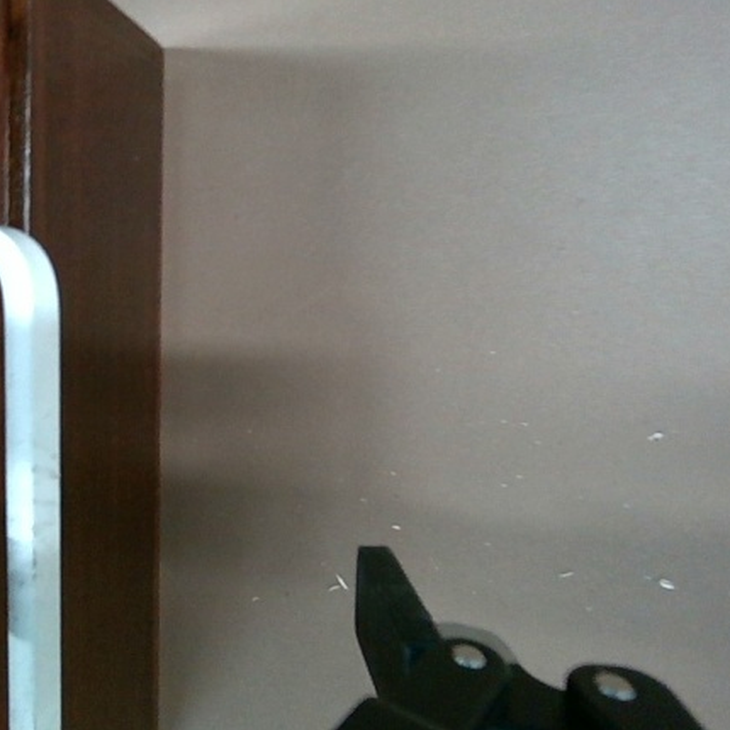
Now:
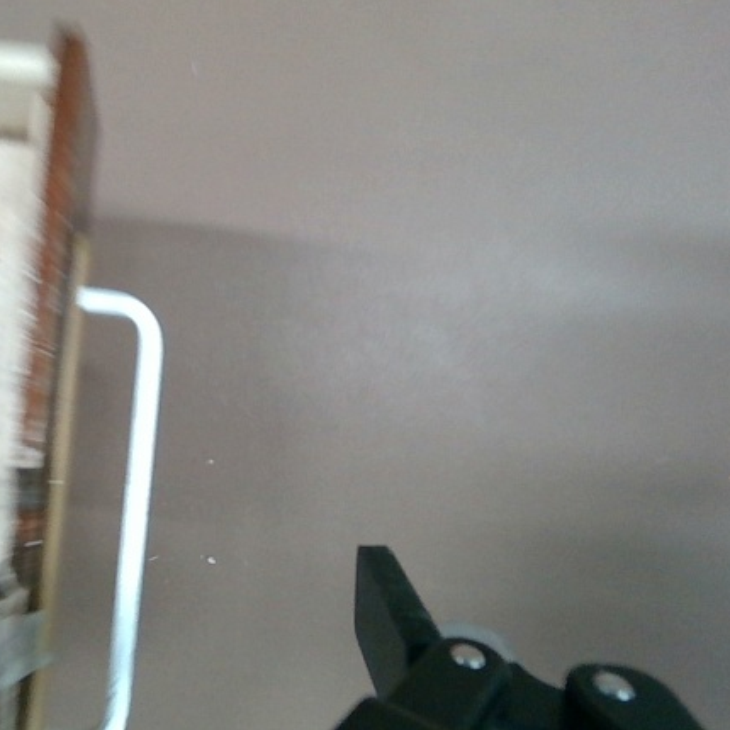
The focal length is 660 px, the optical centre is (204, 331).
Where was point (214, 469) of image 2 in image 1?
[670, 449]
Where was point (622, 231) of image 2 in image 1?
out of view
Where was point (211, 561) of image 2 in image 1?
[670, 584]
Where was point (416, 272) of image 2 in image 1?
out of view
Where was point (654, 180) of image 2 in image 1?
out of view
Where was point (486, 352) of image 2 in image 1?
out of view
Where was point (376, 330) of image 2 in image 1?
out of view
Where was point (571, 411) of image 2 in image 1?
out of view
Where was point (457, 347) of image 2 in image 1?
out of view
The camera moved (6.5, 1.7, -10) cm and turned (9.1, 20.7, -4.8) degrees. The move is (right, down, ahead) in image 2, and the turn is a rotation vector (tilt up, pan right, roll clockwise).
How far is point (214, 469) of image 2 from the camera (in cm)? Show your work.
Same point in image 1: (670, 449)
Lens distortion: small
Without the rotation = (670, 449) rotated by (-9.1, -20.7, 4.8) degrees = (373, 559)
Shift in x = 373 - 214 = 159 px
Pixels from centre = 373 - 204 = 169 px
Depth = (focal length · move right - pixels from centre · move ahead) / shift = (660 · 6.5 - 169 · (-10)) / 159 = (4290 - (-1690)) / 159 = 5980 / 159 = 37.6 cm
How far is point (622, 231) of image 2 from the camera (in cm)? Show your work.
Same point in image 1: out of view, so can't triangulate
Depth by eye ≈ 38.9 cm
